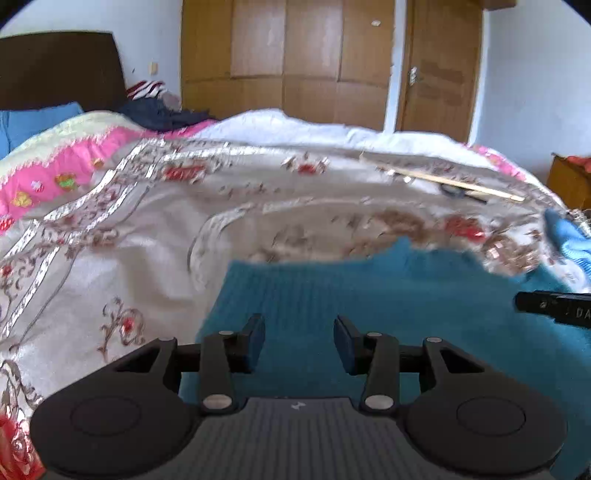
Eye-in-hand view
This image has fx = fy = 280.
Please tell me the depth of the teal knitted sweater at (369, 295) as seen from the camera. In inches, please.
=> 8.8
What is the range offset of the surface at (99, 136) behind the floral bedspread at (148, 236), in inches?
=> 9.2
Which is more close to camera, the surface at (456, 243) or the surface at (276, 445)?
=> surface at (276, 445)
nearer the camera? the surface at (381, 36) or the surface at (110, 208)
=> surface at (110, 208)
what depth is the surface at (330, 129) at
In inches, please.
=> 35.9
